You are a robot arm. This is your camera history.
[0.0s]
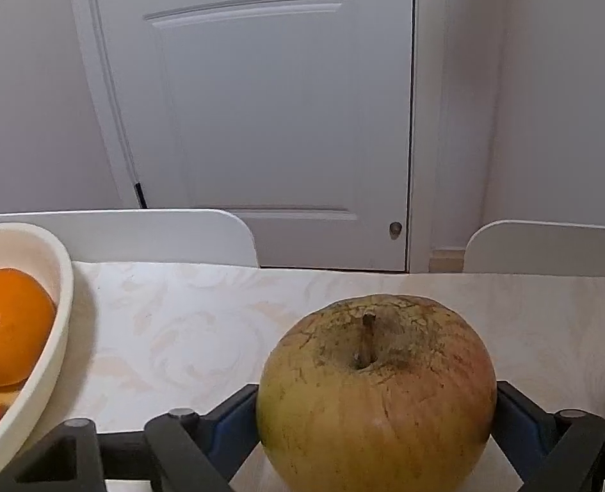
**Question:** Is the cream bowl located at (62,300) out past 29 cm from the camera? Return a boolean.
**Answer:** false

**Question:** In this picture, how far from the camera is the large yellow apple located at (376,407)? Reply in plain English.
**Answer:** Close to 10.7 cm.

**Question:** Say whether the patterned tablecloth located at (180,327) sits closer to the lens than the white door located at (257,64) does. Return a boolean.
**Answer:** true

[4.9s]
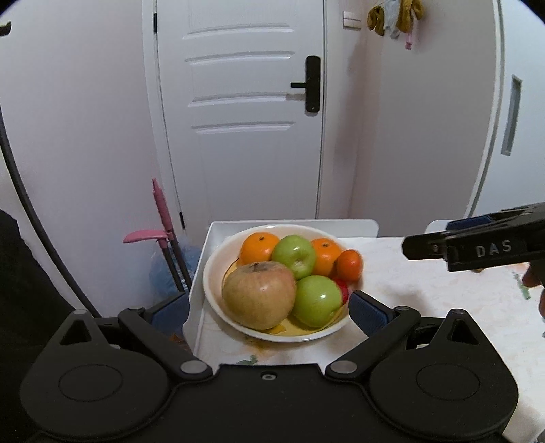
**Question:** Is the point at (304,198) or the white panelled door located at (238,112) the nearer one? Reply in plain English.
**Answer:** It's the white panelled door located at (238,112).

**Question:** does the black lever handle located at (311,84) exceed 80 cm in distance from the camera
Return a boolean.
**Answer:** true

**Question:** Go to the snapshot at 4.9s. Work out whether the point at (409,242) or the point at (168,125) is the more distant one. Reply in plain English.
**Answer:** It would be the point at (168,125).

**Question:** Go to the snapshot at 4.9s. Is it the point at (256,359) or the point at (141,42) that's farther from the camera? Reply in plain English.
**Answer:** The point at (141,42) is deeper.

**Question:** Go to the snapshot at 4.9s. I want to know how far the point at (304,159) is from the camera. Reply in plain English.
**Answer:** About 122.7 cm from the camera.

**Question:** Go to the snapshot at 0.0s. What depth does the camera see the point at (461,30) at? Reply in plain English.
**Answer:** 92.8 cm.

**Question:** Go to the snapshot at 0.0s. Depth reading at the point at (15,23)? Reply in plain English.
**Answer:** Maybe 83.5 cm.

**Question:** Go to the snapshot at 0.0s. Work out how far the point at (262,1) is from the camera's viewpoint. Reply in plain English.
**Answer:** Approximately 97.5 cm.

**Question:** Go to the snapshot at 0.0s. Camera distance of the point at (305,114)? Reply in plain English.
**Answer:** It's about 112.9 cm away.

